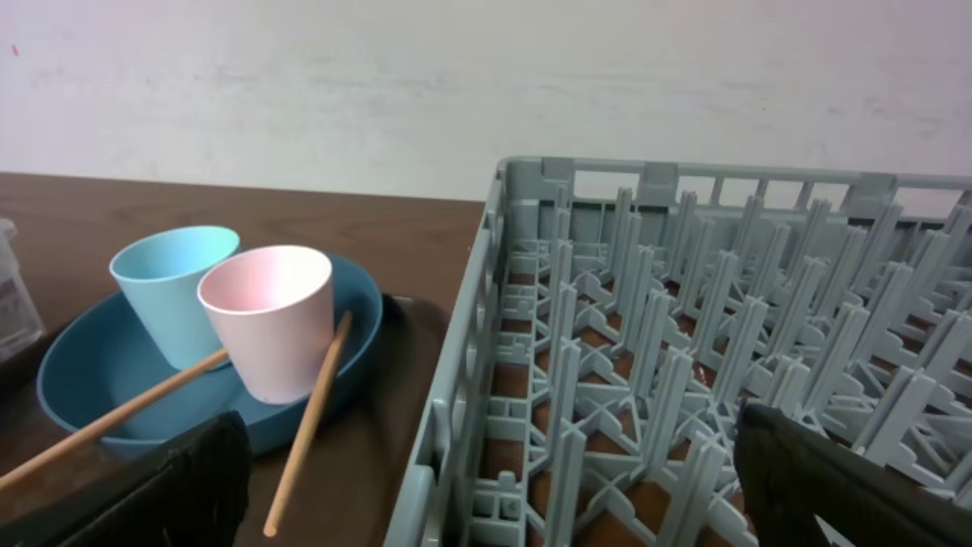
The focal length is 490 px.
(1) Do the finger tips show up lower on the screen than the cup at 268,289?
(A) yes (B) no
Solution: (A)
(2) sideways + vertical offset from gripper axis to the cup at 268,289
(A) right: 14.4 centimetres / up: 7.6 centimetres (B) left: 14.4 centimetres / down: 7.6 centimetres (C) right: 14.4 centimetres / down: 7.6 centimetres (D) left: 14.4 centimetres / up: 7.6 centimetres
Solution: (B)
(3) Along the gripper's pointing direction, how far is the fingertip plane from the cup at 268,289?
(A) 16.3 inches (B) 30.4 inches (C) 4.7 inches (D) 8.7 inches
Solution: (D)
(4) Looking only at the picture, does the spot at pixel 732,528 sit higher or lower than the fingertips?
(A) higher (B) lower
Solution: (B)
